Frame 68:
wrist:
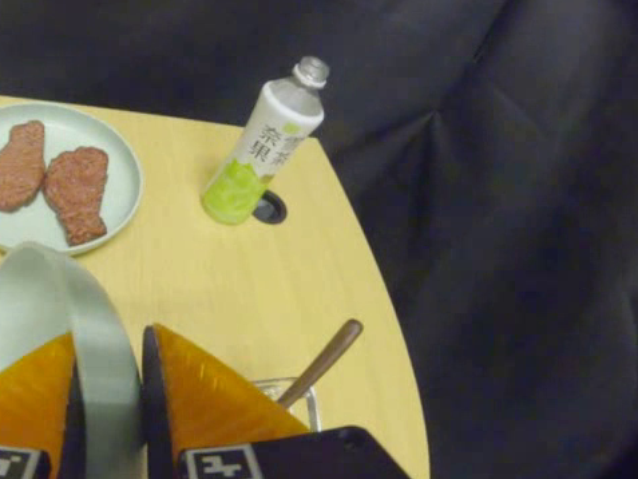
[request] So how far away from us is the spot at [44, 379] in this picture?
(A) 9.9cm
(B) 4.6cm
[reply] A
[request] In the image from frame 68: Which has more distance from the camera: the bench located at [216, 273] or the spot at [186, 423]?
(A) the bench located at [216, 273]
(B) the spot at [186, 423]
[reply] A
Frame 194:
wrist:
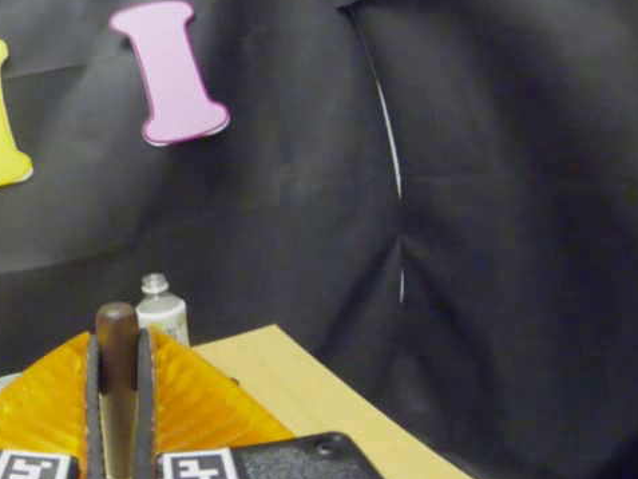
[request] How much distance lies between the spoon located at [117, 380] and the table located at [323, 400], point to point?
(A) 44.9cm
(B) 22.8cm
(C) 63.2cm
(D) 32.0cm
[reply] A
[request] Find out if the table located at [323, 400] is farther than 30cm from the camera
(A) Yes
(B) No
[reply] A
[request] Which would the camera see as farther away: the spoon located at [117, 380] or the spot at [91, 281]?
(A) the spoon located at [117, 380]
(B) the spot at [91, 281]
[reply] B
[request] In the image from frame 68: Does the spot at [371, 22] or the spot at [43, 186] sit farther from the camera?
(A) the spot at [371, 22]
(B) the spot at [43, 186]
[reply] A
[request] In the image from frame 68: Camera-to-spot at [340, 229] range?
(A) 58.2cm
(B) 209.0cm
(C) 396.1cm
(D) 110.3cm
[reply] A
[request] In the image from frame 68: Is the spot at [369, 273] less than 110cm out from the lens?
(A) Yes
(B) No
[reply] A
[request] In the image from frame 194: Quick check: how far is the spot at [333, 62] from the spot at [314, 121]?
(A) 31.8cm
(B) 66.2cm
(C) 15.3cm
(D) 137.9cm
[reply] C
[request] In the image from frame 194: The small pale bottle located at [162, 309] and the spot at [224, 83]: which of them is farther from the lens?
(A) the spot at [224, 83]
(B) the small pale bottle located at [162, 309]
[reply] A
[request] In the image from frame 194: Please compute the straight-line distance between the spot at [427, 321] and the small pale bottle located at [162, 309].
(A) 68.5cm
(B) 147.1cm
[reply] A
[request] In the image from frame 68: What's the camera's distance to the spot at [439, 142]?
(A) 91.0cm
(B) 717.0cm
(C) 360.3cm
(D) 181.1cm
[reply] A
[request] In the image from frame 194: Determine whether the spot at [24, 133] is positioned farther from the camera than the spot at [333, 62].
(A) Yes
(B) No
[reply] B
